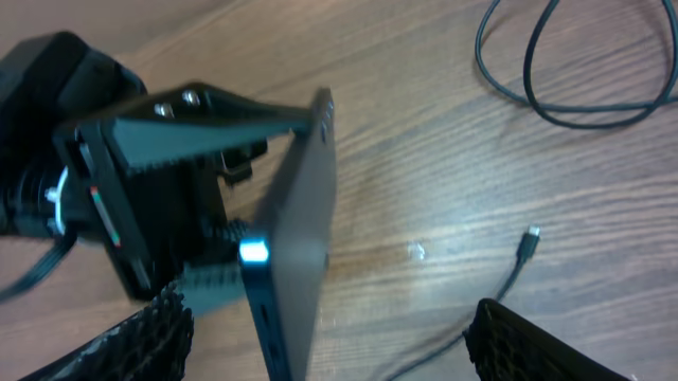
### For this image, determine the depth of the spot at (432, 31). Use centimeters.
37.0cm

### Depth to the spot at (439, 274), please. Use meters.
0.305m

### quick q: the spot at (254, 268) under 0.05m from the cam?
no

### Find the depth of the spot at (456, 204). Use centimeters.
31.6cm

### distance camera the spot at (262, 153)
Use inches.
10.2in

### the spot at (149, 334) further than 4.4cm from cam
yes

